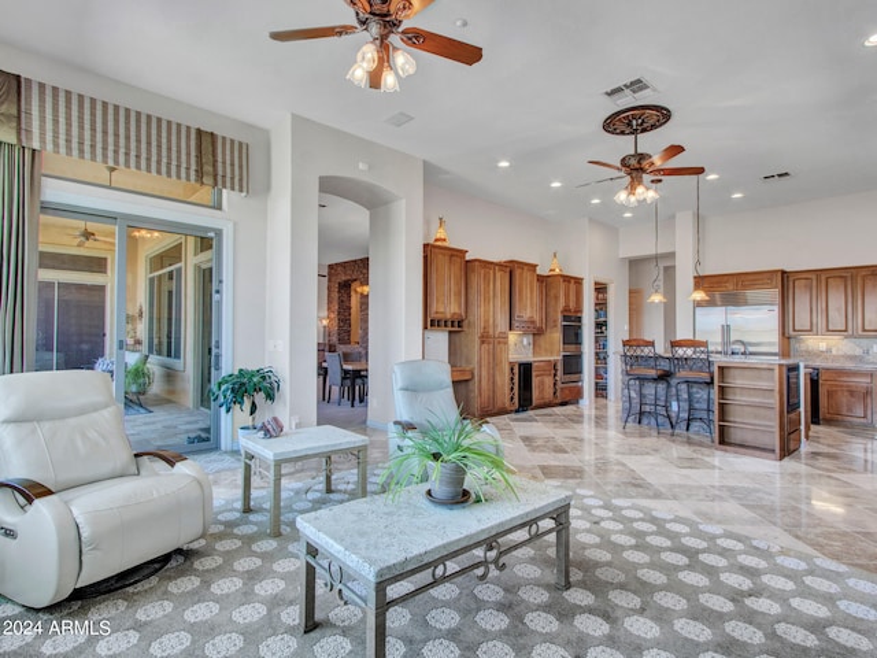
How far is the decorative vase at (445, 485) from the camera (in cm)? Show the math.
Edges: (447, 462), (447, 503)
True size: about 18.8 cm
Size in the image = 503 - 462 = 41 px
Focal length: about 460 px
Depth = focal length * true size / size in the image = 460 * 18.8 / 41 = 210.9 cm
